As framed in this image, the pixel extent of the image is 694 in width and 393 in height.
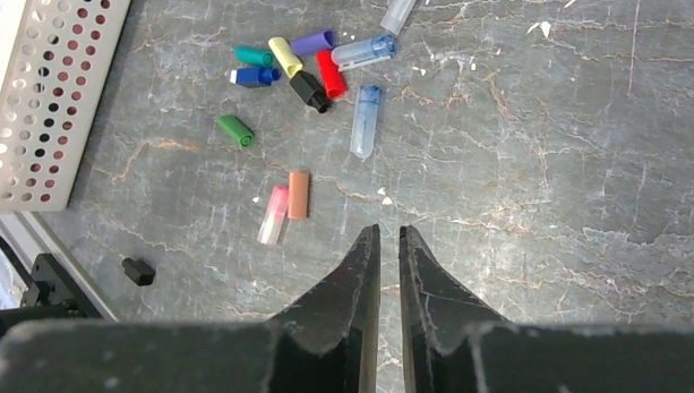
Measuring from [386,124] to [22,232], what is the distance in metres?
0.468

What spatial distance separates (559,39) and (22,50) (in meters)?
0.423

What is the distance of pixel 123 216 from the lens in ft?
1.497

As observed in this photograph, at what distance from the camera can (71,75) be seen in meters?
0.464

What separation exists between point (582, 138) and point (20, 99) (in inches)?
17.75

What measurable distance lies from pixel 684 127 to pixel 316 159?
21.0cm

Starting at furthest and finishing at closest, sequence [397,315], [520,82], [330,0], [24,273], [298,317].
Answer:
[24,273] > [330,0] > [397,315] > [520,82] > [298,317]

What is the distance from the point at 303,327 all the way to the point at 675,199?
0.645 feet

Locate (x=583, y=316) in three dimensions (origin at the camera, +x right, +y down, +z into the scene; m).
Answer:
(0.111, 0.056, 0.221)

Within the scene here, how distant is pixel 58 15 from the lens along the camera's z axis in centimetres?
43.4

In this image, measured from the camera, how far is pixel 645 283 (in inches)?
8.10

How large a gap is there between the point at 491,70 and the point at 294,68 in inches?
5.57

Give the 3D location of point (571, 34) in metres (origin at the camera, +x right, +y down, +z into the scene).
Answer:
(0.112, -0.081, 0.232)

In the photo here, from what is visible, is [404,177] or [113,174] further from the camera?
[113,174]

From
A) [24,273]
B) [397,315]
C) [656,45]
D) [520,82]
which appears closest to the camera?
[656,45]

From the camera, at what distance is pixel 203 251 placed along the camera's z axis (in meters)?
0.387

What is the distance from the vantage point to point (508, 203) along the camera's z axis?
246 millimetres

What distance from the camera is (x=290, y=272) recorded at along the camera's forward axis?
333 mm

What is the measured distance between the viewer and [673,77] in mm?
204

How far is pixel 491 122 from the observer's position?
0.255 metres

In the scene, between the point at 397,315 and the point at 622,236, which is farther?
the point at 397,315

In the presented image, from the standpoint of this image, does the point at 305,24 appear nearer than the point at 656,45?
No

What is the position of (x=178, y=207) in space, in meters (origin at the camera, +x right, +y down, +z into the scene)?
(-0.135, 0.009, 0.410)
